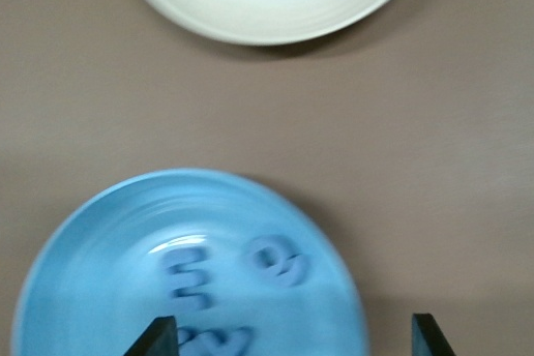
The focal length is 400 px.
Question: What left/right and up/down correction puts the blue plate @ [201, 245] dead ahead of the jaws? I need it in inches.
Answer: left 2.4, then up 0.3

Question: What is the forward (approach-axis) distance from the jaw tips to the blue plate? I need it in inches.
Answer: 3.2

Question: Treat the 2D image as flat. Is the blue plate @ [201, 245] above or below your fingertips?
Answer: above

